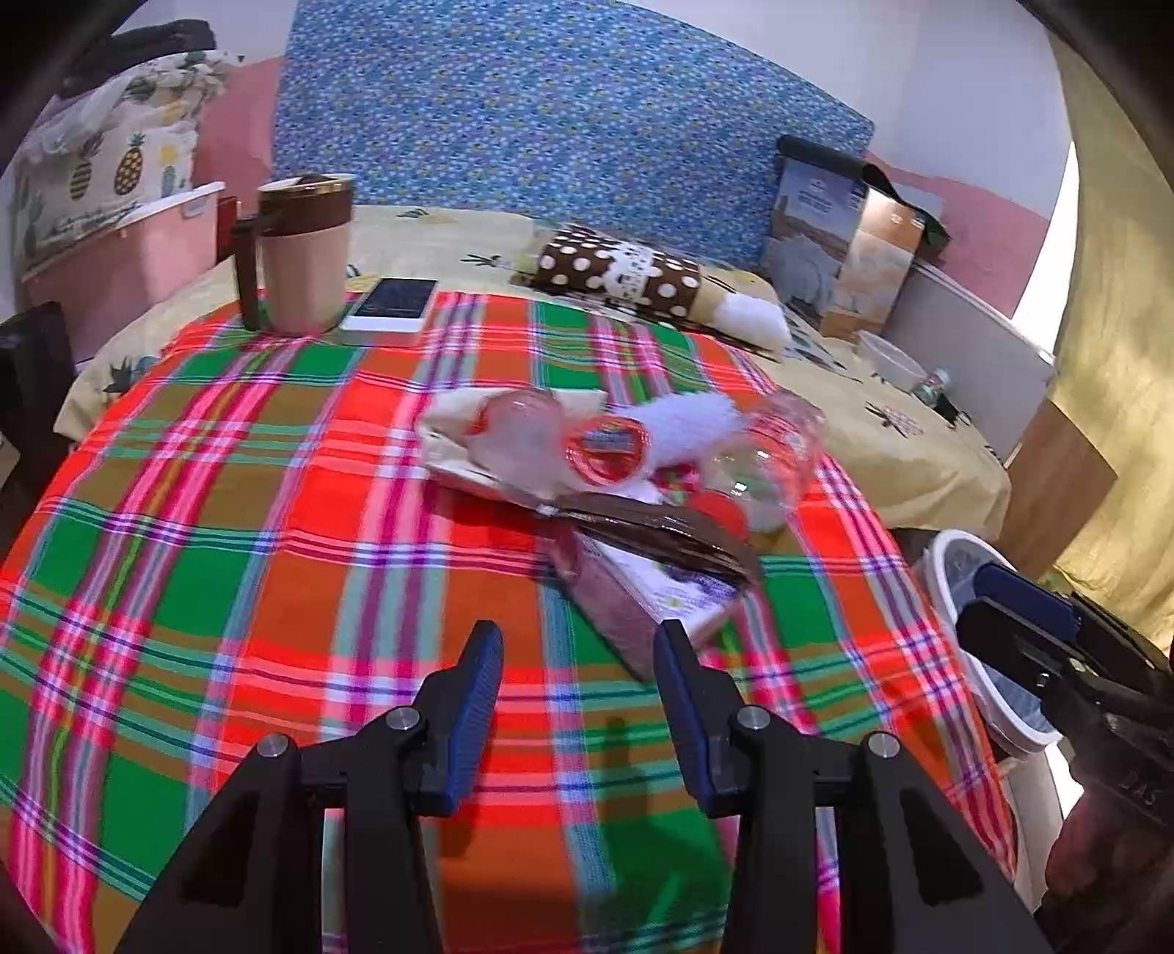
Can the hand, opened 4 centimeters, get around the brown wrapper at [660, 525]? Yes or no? yes
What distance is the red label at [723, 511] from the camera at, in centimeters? approx. 19.3 centimeters
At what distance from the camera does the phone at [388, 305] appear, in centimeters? approx. 34.1 centimeters
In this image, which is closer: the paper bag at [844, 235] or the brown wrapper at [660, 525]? the brown wrapper
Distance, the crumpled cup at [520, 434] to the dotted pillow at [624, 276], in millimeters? approx. 622 millimeters
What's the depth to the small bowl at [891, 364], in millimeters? approx. 941 millimeters
